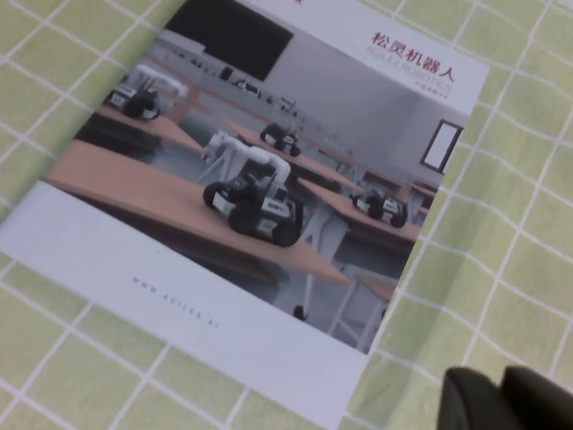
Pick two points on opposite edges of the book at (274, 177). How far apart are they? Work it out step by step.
True size: about 21.8 cm
Edge pixels: (111, 90), (411, 250)
Apparent size = sqrt((411 - 111)^2 + (250 - 90)^2) = 340 px
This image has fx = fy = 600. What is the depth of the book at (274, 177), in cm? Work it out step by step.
Depth = focal length * true size / apparent size = 600 * 21.8 / 340 = 38.5 cm
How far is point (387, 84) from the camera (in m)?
0.43
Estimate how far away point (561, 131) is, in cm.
42.9
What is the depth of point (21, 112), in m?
0.38
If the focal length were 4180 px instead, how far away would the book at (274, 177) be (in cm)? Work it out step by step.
Depth = focal length * true size / apparent size = 4180 * 21.8 / 340 = 268.0 cm
